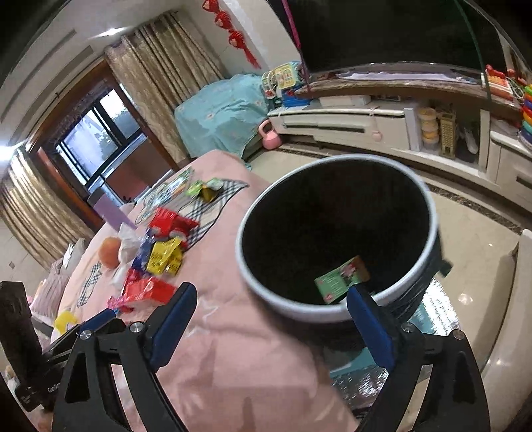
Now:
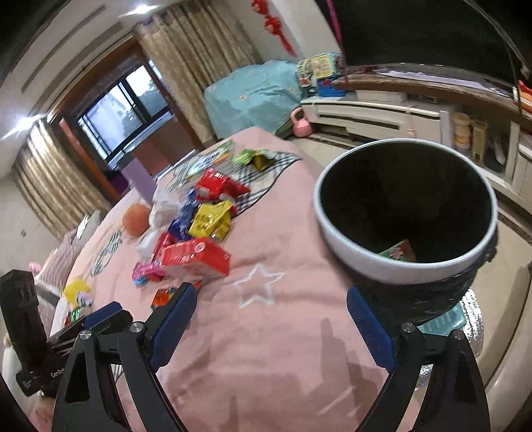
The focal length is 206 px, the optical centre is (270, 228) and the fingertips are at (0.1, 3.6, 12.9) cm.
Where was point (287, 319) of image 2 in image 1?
[218, 347]
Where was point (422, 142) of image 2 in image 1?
[359, 158]
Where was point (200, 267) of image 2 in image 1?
[154, 302]
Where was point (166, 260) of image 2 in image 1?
[128, 296]
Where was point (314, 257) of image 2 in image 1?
[240, 292]
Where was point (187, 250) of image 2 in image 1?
[142, 288]
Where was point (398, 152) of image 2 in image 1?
[335, 172]
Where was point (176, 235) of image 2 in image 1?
[140, 270]
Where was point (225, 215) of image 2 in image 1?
[175, 251]
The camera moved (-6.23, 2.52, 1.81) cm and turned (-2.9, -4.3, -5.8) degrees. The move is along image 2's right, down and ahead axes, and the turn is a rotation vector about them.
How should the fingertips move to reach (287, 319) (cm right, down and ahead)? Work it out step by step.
Match in image 1: (218, 347)
Lens distortion: too large to triangulate
Depth ≈ 16.3 cm
Right of the camera ≈ 1.4 cm
Down from the camera ≈ 7.8 cm
From the fingertips = (right, down, depth) − fingertips = (1.4, 7.8, 16.3) − (0.1, 3.6, 12.9) = (1.3, 4.2, 3.4) cm
If I closed now, would that point be between the fingertips? no
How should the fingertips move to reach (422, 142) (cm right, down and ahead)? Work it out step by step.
Match in image 1: (359, 158)
Lens distortion: too large to triangulate
Depth ≈ 19.4 cm
Right of the camera ≈ 19.7 cm
Down from the camera ≈ -11.2 cm
From the fingertips = (right, down, depth) − fingertips = (19.7, -11.2, 19.4) − (0.1, 3.6, 12.9) = (19.6, -14.8, 6.5) cm
If I closed now, would that point be between the fingertips? no
